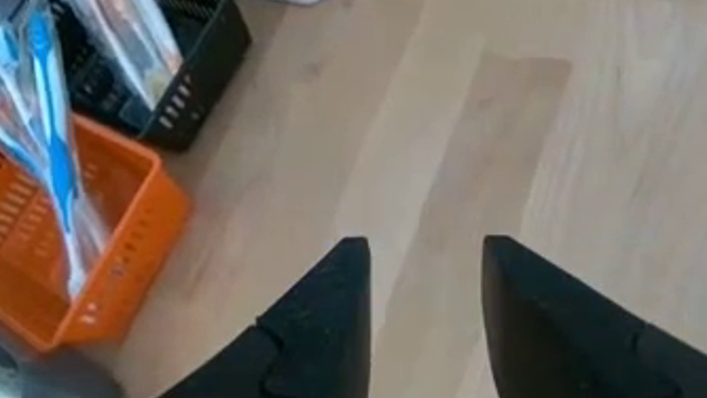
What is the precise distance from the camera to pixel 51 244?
1.452 ft

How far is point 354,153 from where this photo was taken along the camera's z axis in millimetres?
378

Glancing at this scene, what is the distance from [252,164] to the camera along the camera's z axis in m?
0.404

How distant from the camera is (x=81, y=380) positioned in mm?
365

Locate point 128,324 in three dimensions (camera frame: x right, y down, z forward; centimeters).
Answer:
(-12.8, 7.1, 39.6)

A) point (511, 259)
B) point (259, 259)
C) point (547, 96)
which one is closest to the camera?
point (511, 259)

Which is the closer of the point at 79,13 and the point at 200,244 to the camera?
the point at 200,244

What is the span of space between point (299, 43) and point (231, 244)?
131 mm

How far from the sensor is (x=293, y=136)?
399 millimetres

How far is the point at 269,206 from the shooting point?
389 millimetres

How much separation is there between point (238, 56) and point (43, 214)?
0.552 feet

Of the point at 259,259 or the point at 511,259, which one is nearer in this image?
the point at 511,259

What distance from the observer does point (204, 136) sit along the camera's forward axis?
1.393ft

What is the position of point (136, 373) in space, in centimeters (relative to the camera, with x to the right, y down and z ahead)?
(-11.9, 9.5, 38.5)

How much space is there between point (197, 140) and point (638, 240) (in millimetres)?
259

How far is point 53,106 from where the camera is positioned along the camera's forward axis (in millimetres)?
388

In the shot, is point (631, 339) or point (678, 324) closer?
point (631, 339)

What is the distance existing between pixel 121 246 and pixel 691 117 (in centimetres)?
28.8

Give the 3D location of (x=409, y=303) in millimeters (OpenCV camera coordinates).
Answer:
(27, 50, 338)

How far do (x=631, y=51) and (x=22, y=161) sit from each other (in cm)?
35.0

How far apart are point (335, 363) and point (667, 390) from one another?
0.030 meters

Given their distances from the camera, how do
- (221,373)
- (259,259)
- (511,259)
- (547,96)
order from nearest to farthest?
1. (221,373)
2. (511,259)
3. (547,96)
4. (259,259)

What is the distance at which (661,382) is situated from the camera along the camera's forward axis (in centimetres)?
6.4
